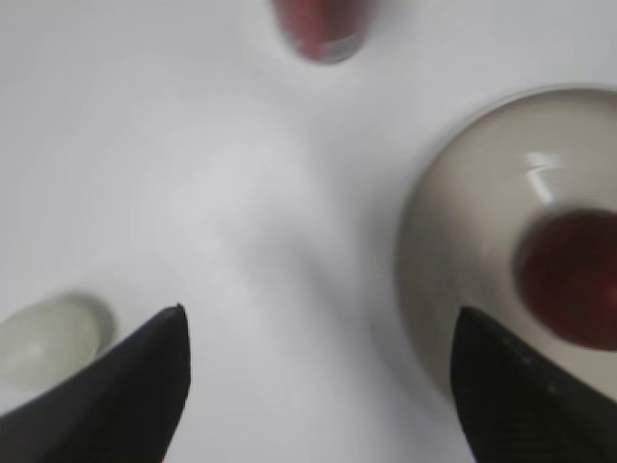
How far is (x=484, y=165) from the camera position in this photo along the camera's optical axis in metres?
0.263

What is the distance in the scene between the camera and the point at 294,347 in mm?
272

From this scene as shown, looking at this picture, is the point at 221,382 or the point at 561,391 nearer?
the point at 561,391

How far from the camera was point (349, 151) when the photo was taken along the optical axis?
0.867 feet

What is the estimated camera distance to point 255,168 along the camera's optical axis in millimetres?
265

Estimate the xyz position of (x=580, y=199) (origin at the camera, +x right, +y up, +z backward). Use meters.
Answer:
(0.148, 0.010, -0.262)

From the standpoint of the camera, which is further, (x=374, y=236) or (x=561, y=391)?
(x=374, y=236)

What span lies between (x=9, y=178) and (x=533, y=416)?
0.281m

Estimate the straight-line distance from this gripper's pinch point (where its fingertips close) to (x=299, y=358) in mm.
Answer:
160

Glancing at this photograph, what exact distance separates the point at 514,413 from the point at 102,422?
7.2 centimetres

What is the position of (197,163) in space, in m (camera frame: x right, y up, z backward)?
(-0.064, 0.031, -0.265)

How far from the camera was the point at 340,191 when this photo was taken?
0.266m

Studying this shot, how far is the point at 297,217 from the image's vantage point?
10.49 inches

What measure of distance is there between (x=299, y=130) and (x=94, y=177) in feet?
0.384

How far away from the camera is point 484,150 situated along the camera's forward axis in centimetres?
26.2

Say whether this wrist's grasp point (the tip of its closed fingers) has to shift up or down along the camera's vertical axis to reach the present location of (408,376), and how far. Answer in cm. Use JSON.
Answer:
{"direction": "down", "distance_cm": 5.8}

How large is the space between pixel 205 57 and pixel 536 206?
0.200 metres

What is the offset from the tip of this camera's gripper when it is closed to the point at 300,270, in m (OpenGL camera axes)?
(-0.008, 0.003, -0.148)

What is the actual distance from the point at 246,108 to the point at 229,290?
4.06 inches

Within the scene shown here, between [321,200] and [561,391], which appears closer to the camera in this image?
[561,391]

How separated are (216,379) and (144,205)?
0.108 meters

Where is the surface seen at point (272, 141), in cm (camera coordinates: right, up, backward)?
(-2.2, 4.3, -26.4)

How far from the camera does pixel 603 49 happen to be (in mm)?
262

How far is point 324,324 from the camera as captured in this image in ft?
0.887

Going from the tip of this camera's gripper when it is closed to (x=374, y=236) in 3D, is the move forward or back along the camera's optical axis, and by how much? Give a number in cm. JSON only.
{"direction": "forward", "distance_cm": 14.7}
